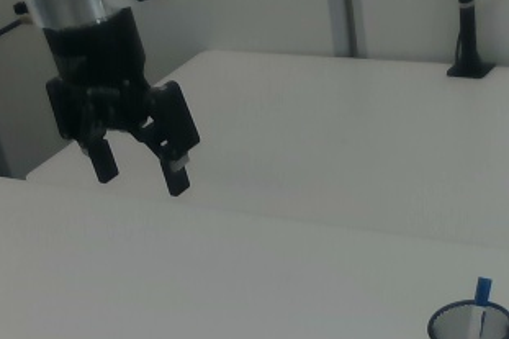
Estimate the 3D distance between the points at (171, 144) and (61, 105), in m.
0.128
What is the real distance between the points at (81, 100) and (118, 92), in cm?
5.4
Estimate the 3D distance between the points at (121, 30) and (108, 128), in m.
0.101
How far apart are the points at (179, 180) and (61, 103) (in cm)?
13.3
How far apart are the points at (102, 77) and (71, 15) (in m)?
0.058
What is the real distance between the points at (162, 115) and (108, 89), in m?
0.060
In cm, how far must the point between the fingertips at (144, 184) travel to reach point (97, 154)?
5.3
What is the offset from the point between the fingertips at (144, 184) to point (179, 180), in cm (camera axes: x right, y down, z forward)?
3.8, 0.1, -4.2
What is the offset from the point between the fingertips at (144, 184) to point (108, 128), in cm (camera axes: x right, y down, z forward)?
-2.5, -4.6, -3.7
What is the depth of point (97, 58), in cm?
81.7
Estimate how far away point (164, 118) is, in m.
0.836
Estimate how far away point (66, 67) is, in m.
0.828
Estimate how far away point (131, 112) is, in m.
0.856
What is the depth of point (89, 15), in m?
0.793
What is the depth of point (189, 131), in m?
0.859
